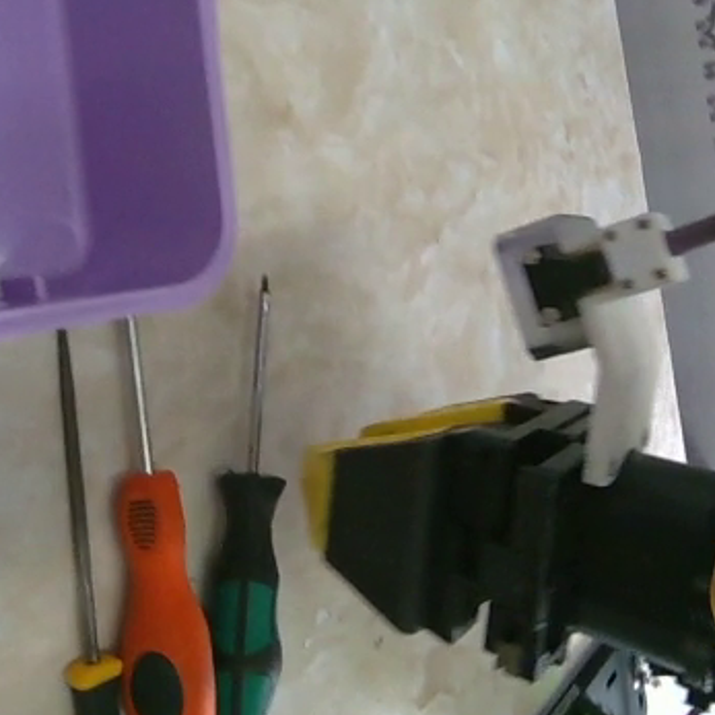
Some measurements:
### How far in front of the tool tip does the screwdriver at (244,586) sit along the tool axis, ignoring sideways offset? Answer in a sentence.
The screwdriver at (244,586) is 138 mm ahead.

### How far left or right of the fingertips is the screwdriver at (244,586)? Tell me briefly.
24 mm to the left or so.

### Up or down in the image to point at the screwdriver at (244,586)? Answer in a sentence.
Shift down.

